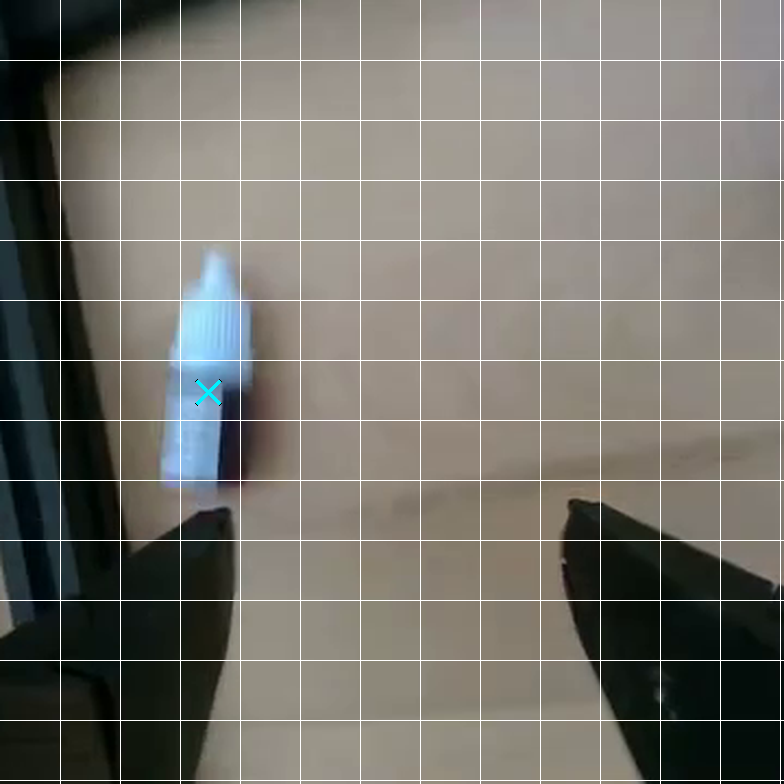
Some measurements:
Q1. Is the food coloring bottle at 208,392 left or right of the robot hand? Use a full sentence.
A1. Relative to the gripper, the food coloring bottle at 208,392 is on the left.

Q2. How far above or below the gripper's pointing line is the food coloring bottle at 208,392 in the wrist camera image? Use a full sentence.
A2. In the end effector frame, the vertical misalignment between the approach axis and the food coloring bottle at 208,392 is 0.6cm up.

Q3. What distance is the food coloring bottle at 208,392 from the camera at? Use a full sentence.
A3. The estimated depth of the food coloring bottle at 208,392 from the camera is 14.7cm.

